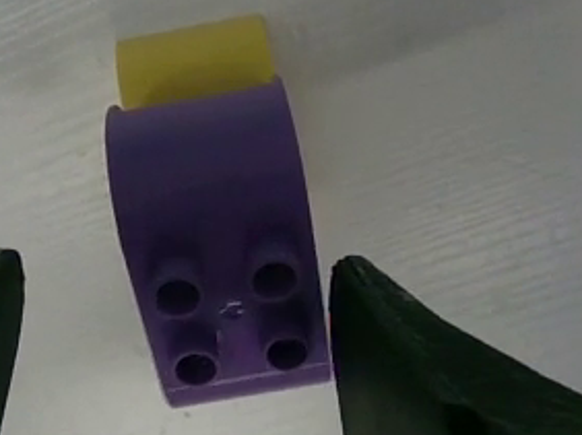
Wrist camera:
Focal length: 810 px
Compared to 1.4 cm, is the purple lego @ (205, 174) wider? Write 1 for yes and 0 for no.

1

Give the true size of the purple lego @ (205, 174) along its longest axis. (in centimetres) A rough figure will do.

5 cm.

